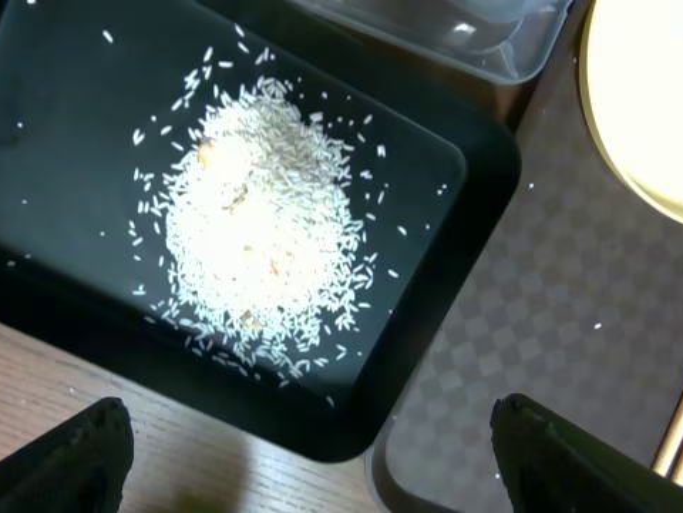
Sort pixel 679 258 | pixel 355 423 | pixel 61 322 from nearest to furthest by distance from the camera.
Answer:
pixel 61 322 → pixel 355 423 → pixel 679 258

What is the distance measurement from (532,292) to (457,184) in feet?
0.25

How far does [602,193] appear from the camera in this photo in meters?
0.27

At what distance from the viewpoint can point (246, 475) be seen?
0.899ft

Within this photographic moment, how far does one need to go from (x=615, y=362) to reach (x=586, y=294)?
4.8 cm

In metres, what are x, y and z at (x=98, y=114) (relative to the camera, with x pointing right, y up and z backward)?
(-0.125, 0.073, -0.229)

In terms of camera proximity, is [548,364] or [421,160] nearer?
[421,160]

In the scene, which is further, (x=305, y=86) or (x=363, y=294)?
(x=363, y=294)

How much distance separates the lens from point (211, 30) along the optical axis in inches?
9.06

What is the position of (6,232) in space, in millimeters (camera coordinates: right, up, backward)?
(-178, 13, -232)

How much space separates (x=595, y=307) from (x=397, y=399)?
0.13 m

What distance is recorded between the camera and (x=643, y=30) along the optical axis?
10.00 inches

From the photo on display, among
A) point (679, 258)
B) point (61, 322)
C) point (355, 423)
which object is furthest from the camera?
point (679, 258)

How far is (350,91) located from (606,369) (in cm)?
22.2

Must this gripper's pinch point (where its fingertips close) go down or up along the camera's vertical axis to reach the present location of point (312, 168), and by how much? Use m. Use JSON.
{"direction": "up", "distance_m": 0.080}

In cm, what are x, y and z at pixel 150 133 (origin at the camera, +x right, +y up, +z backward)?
(-10.0, 6.4, -23.4)

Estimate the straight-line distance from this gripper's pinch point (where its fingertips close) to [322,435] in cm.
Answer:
17.0

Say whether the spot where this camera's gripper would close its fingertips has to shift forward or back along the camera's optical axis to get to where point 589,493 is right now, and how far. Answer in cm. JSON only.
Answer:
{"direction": "back", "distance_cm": 2.7}

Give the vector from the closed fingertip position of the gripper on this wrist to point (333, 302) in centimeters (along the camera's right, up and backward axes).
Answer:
(0.3, 0.8, -16.5)

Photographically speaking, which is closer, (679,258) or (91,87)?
(91,87)

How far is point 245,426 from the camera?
0.23 metres

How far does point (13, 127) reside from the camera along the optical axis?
8.87 inches

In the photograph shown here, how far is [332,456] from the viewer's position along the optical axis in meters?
0.23

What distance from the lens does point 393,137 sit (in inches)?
9.84

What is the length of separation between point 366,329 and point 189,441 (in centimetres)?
12.3

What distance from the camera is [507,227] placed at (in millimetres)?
265
